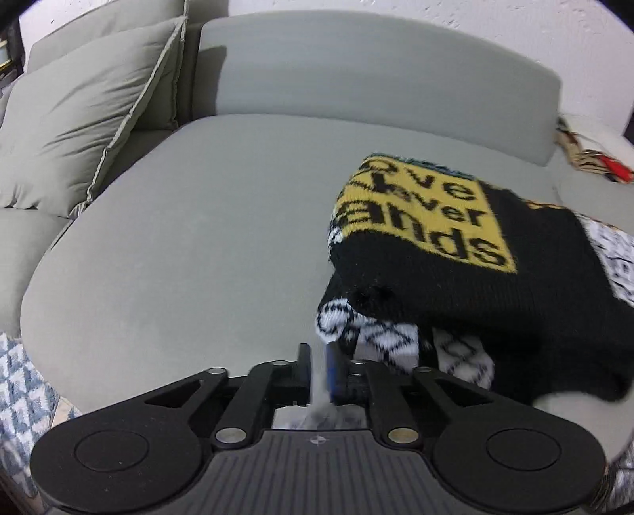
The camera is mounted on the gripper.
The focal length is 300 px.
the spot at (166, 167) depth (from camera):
42 cm
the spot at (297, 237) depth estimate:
31 cm
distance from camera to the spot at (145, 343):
22 cm
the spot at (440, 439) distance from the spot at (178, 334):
23 cm
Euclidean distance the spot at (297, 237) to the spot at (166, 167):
29 cm
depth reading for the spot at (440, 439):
5 cm
